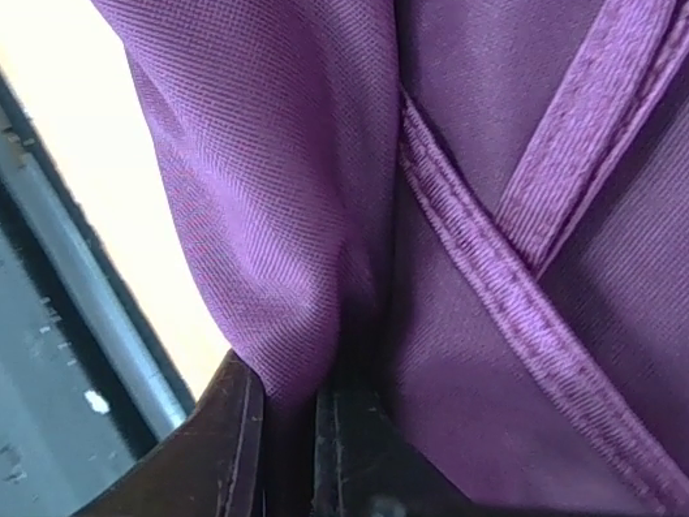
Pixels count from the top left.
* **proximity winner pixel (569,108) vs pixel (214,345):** pixel (569,108)
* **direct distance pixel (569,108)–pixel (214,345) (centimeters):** 10
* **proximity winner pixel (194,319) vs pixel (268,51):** pixel (268,51)
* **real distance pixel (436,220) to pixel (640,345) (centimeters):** 3
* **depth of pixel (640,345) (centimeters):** 12
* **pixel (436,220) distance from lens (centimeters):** 12
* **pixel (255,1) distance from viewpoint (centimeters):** 10
